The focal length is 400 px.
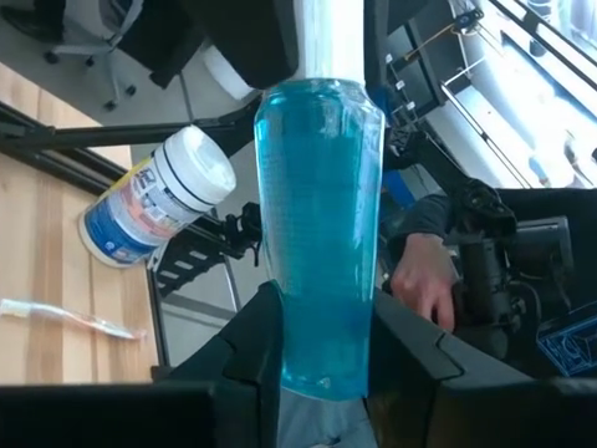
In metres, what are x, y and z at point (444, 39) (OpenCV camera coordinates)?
(1.933, -2.449, 5.411)

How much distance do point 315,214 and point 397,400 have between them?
0.04m

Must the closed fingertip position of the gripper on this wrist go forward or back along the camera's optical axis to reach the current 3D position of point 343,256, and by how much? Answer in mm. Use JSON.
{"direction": "back", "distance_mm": 19}

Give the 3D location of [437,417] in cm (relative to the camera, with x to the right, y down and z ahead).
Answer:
(2.1, 2.9, 6.0)

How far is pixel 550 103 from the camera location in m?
4.36

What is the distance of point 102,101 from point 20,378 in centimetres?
226.9

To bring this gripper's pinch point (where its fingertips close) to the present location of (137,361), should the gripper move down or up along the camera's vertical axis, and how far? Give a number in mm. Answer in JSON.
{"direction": "down", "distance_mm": 161}

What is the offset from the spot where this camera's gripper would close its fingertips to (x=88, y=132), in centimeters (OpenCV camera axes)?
(-29.6, -14.7, 43.5)

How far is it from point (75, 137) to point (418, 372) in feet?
1.93

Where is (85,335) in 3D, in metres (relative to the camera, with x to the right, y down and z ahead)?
(-0.257, 0.134, 0.473)

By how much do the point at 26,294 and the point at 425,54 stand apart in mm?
5883

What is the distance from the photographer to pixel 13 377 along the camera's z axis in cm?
37.9

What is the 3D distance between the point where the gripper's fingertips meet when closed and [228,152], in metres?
0.54

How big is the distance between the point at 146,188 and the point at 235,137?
168 millimetres

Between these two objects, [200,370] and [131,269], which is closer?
[200,370]

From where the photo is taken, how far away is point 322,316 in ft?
0.30

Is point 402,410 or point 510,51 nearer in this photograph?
point 402,410

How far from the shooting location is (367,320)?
92mm

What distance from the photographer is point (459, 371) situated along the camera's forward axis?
0.06m

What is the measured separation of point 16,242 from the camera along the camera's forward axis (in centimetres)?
46.1

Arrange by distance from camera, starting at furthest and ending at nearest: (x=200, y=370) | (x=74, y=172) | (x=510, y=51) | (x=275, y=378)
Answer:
(x=510, y=51) > (x=74, y=172) > (x=275, y=378) > (x=200, y=370)

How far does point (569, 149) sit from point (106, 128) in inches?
192.43

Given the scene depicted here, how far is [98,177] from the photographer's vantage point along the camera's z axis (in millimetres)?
626

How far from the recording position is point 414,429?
2.65 inches

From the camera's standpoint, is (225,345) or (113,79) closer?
(225,345)

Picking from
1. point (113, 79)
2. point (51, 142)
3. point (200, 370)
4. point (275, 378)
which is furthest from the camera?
point (113, 79)

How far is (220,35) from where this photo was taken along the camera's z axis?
0.09m
